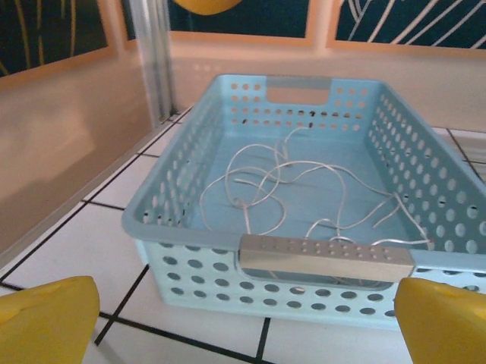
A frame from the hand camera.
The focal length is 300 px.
<question>So is the pale blue basket at (365,130) left of the fingers, or right of them?</question>
<answer>Right.</answer>
<question>Going 150 millimeters along the direction the fingers point: short of the pale blue basket at (365,130) still?</question>
<answer>Yes.</answer>
